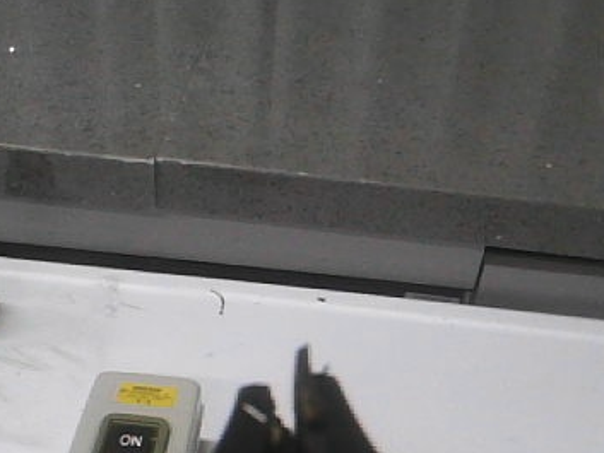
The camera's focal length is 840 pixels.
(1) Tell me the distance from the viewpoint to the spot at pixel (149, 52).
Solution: I'd say 67.7 cm.
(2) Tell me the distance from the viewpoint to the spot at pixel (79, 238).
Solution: I'd say 58.6 cm.
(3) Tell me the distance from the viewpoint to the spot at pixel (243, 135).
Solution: I'd say 57.4 cm.
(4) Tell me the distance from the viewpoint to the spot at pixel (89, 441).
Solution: I'd say 39.6 cm.
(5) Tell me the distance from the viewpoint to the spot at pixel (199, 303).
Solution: I'd say 56.9 cm.
